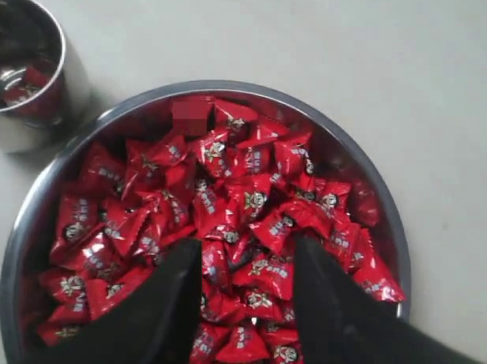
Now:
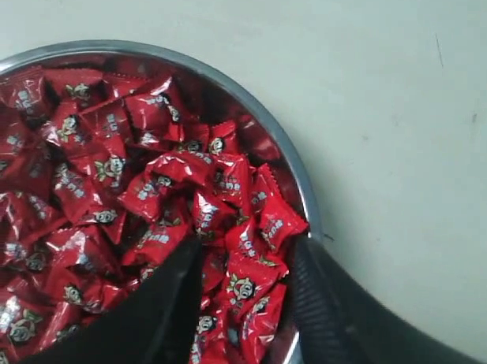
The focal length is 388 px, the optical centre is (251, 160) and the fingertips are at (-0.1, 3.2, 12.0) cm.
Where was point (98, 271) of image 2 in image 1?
[218, 284]
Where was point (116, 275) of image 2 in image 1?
[228, 291]
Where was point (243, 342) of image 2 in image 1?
out of view
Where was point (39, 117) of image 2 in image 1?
[194, 135]
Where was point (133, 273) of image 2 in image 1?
[238, 293]
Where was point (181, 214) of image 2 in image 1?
[293, 254]
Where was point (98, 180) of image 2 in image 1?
[243, 208]
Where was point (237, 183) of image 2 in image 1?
[345, 241]
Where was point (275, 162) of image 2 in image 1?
[374, 230]
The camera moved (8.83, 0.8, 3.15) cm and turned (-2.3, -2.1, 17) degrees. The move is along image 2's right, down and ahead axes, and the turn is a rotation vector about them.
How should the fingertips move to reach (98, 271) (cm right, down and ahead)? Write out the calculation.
Match in image 1: (218, 284)
Lens distortion: small
Corrected for the turn = (218, 284) rotated by (2.3, 2.1, -17) degrees = (267, 269)
Parallax in x = 267 − 98 = 169 px
Pixels from centre = 267 − 251 = 16 px
Depth = (focal length × move right − pixels from centre × move ahead) / parallax = (388 × 8.83 − 16 × 3.15) / 169 = (3426.04 − 50.4) / 169 = 3375.64 / 169 = 20.0 cm
Right of the camera = (x − centre x) × depth / focal length = (98 − 251) × 20.0 / 388 = -7.9 cm
Down from the camera = (y − centre y) × depth / focal length = (271 − 160) × 20.0 / 388 = 5.7 cm
From the fingertips = (right, down, depth) − fingertips = (-7.9, 5.7, 20.0) − (-0.1, 3.2, 12.0) = (-7.8, 2.5, 8.0) cm
Would the fingertips close on that exact spot? no
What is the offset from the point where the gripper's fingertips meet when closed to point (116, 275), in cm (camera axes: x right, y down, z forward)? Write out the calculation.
Match in image 1: (228, 291)
Lens distortion: small
Corrected for the turn = (228, 291) rotated by (2.3, 2.1, -17) degrees = (279, 273)
Parallax in x = 279 − 116 = 163 px
Pixels from centre = 279 − 251 = 28 px
Depth = (focal length × move right − pixels from centre × move ahead) / parallax = (388 × 8.83 − 28 × 3.15) / 163 = (3426.04 − 88.2) / 163 = 3337.84 / 163 = 20.5 cm
Right of the camera = (x − centre x) × depth / focal length = (116 − 251) × 20.5 / 388 = -7.1 cm
Down from the camera = (y − centre y) × depth / focal length = (275 − 160) × 20.5 / 388 = 6.1 cm
From the fingertips = (right, down, depth) − fingertips = (-7.1, 6.1, 20.5) − (-0.1, 3.2, 12.0) = (-7.0, 2.9, 8.5) cm
Would the fingertips close on that exact spot? no
